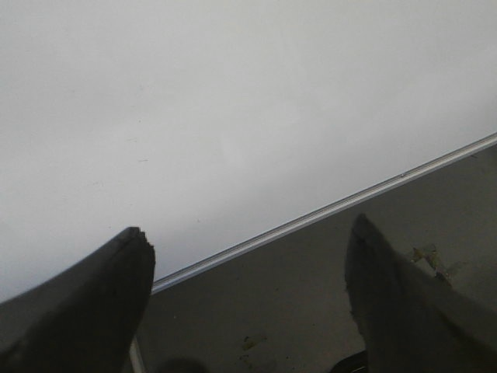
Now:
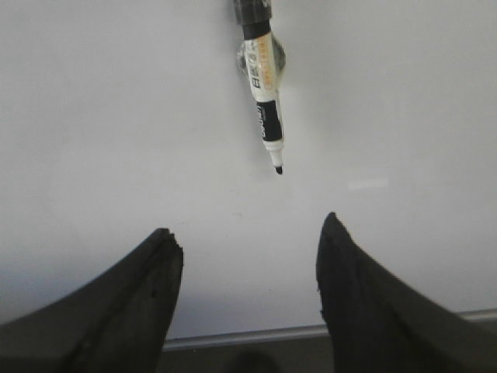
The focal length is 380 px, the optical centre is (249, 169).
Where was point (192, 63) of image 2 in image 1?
[45, 34]
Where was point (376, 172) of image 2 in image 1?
[246, 93]
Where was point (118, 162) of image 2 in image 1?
[10, 146]
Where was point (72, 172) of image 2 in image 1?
out of view
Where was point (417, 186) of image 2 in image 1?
[283, 96]
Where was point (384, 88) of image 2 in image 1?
[224, 16]
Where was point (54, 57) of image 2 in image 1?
out of view
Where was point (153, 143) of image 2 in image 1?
[37, 119]
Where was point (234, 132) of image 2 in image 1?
[109, 89]
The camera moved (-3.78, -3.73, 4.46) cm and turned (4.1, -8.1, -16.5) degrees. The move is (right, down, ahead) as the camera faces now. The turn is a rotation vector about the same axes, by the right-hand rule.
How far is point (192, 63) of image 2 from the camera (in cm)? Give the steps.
Match in image 1: (45, 34)
Lens distortion: small
With the camera's turn undone = (45, 34) rotated by (-4.1, 8.1, 16.5) degrees = (151, 29)
Parallax in x = 151 − 192 = -41 px
Pixels from centre = 151 − 249 = -98 px
Depth = (focal length × move right − pixels from centre × move ahead) / parallax = (380 × (-3.78) − (-98) × 4.46) / (-41) = (-1436.4 − (-437.08)) / (-41) = -999.32 / (-41) = 24.4 cm
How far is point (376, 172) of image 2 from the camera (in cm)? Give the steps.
Match in image 1: (246, 93)
Lens distortion: small
With the camera's turn undone = (246, 93) rotated by (-4.1, 8.1, 16.5) degrees = (317, 130)
Parallax in x = 317 − 376 = -59 px
Pixels from centre = 317 − 249 = 68 px
Depth = (focal length × move right − pixels from centre × move ahead) / parallax = (380 × (-3.78) − 68 × 4.46) / (-59) = (-1436.4 − 303.28) / (-59) = -1739.68 / (-59) = 29.5 cm
